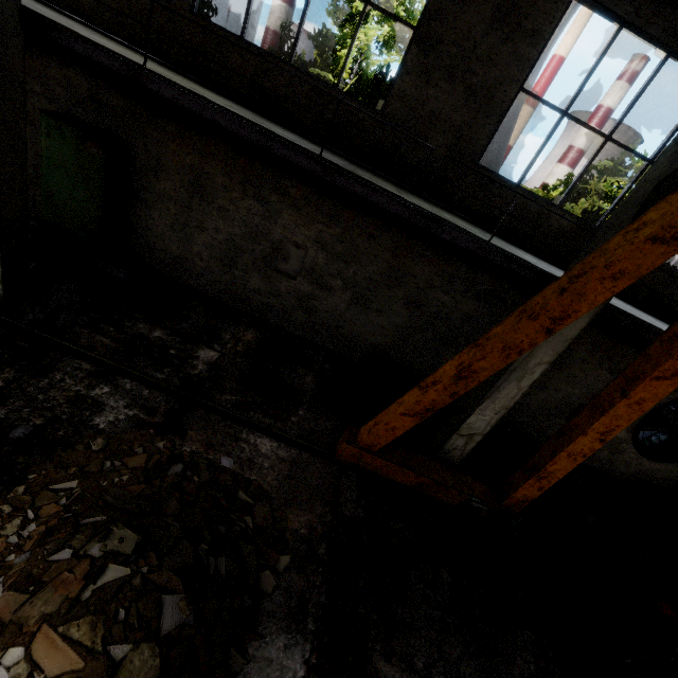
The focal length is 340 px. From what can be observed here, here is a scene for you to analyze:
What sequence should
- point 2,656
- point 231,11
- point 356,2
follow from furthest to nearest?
point 231,11 → point 356,2 → point 2,656

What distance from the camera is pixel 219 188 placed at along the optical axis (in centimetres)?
715

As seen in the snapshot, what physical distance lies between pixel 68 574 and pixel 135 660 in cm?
88

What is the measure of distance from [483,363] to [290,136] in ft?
14.3

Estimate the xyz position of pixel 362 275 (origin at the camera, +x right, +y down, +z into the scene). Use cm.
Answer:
(54, -143, 767)

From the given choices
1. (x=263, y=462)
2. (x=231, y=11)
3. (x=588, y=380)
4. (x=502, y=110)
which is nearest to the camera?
(x=263, y=462)

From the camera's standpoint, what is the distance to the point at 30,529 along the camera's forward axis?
11.1 ft

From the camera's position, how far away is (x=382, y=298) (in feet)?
25.8

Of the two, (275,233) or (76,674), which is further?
(275,233)

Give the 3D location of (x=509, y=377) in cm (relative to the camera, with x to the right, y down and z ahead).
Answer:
(253, 58, 505)

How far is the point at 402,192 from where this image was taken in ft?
18.0

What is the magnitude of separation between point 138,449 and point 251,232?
4.92 meters

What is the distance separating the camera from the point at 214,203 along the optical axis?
731 centimetres

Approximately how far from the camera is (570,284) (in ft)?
10.6

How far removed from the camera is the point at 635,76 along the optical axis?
204 feet

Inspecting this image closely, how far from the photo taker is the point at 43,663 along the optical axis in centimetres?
236

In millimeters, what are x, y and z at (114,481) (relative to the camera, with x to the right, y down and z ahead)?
(-2609, 1659, 3947)

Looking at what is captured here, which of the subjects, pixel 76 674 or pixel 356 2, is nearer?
pixel 76 674

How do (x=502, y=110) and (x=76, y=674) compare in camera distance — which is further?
(x=502, y=110)

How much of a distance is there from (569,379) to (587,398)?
0.79m

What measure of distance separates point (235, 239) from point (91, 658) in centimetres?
690

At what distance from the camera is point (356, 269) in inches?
300

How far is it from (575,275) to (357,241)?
474 cm
